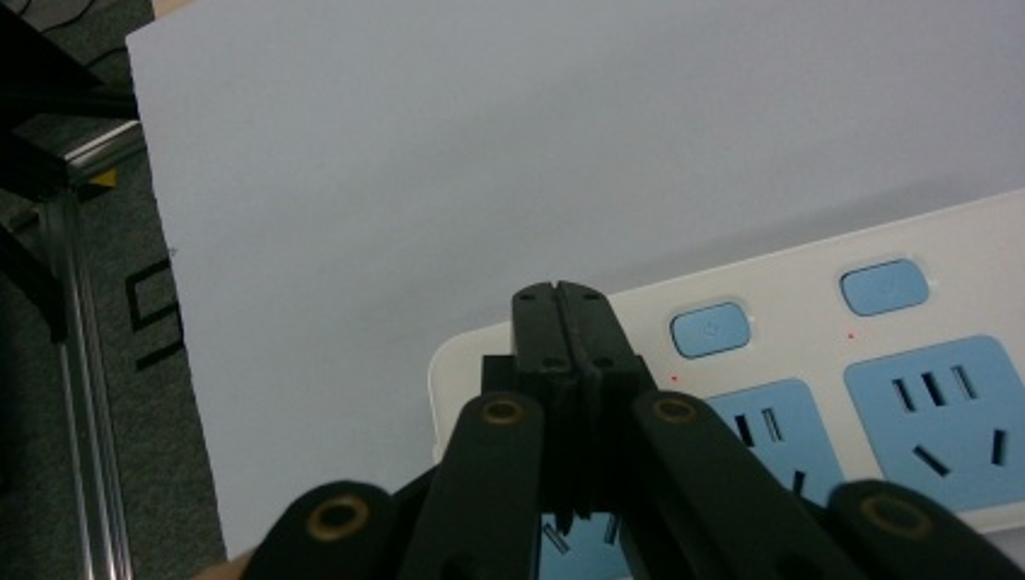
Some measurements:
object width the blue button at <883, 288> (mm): 10
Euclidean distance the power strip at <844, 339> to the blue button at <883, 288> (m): 0.016
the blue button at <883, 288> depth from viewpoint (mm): 125
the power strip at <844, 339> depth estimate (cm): 12.4
